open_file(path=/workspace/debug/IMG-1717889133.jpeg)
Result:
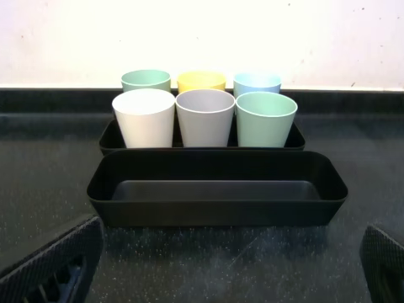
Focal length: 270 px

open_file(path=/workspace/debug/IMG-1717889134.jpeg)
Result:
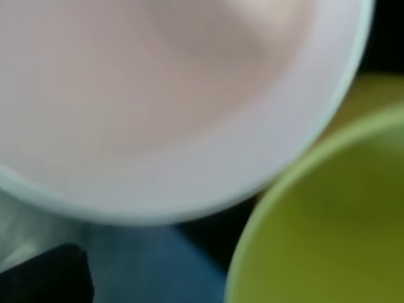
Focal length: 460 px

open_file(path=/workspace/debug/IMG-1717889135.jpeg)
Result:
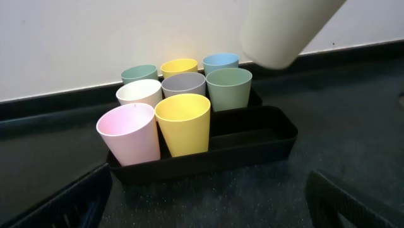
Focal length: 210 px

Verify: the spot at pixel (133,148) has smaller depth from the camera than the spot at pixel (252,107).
Yes.
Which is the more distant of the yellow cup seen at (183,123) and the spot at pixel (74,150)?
Depth comparison of the yellow cup seen at (183,123) and the spot at pixel (74,150): the farther is the spot at pixel (74,150).
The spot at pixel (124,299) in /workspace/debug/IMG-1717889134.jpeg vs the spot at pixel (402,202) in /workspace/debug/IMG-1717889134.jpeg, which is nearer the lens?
Checking the spot at pixel (124,299) in /workspace/debug/IMG-1717889134.jpeg against the spot at pixel (402,202) in /workspace/debug/IMG-1717889134.jpeg, the one with less depth is the spot at pixel (402,202) in /workspace/debug/IMG-1717889134.jpeg.
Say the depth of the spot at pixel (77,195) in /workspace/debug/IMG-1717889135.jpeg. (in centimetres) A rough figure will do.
The spot at pixel (77,195) in /workspace/debug/IMG-1717889135.jpeg is at a depth of 7 cm.
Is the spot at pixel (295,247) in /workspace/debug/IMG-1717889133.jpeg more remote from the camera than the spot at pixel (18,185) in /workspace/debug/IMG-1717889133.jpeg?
No.
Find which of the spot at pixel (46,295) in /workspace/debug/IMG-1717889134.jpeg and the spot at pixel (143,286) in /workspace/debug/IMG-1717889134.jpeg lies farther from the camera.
As for the spot at pixel (46,295) in /workspace/debug/IMG-1717889134.jpeg and the spot at pixel (143,286) in /workspace/debug/IMG-1717889134.jpeg, the farther away is the spot at pixel (143,286) in /workspace/debug/IMG-1717889134.jpeg.
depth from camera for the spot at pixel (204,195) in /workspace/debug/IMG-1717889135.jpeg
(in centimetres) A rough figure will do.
Relative to the camera, the spot at pixel (204,195) in /workspace/debug/IMG-1717889135.jpeg sits at a depth of 26 cm.
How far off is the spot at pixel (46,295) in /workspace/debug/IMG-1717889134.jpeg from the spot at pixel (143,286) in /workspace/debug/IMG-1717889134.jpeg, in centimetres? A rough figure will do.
The 3D distance between the spot at pixel (143,286) in /workspace/debug/IMG-1717889134.jpeg and the spot at pixel (46,295) in /workspace/debug/IMG-1717889134.jpeg comes to 12 cm.
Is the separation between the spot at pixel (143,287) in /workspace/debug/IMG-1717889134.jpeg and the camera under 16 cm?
No.
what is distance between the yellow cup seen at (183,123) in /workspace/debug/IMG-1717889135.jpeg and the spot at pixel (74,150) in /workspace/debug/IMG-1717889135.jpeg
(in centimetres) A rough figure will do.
The yellow cup seen at (183,123) in /workspace/debug/IMG-1717889135.jpeg and the spot at pixel (74,150) in /workspace/debug/IMG-1717889135.jpeg sit about 26 cm from each other.
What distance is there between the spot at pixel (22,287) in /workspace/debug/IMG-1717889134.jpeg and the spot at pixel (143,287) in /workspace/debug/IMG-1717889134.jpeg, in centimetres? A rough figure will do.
In the real scene, the spot at pixel (22,287) in /workspace/debug/IMG-1717889134.jpeg and the spot at pixel (143,287) in /workspace/debug/IMG-1717889134.jpeg are separated by 12 cm, point to point.
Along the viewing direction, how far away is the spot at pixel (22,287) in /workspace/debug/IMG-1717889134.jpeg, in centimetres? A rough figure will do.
The estimated depth of the spot at pixel (22,287) in /workspace/debug/IMG-1717889134.jpeg from the camera is 9 cm.
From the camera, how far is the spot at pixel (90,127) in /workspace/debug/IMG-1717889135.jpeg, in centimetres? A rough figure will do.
The spot at pixel (90,127) in /workspace/debug/IMG-1717889135.jpeg has a depth from the camera of 45 cm.
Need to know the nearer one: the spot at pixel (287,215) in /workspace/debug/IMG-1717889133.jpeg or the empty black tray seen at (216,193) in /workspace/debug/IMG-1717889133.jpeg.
Weighing the spot at pixel (287,215) in /workspace/debug/IMG-1717889133.jpeg against the empty black tray seen at (216,193) in /workspace/debug/IMG-1717889133.jpeg for camera distance, the nearer is the spot at pixel (287,215) in /workspace/debug/IMG-1717889133.jpeg.
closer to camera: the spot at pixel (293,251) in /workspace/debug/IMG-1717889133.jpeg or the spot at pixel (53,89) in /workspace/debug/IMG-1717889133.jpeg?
Comparing how far the spot at pixel (293,251) in /workspace/debug/IMG-1717889133.jpeg and the spot at pixel (53,89) in /workspace/debug/IMG-1717889133.jpeg are from the camera, the nearer is the spot at pixel (293,251) in /workspace/debug/IMG-1717889133.jpeg.
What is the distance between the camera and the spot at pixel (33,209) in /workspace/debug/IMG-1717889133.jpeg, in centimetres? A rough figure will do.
The camera is separated from the spot at pixel (33,209) in /workspace/debug/IMG-1717889133.jpeg by 32 cm.
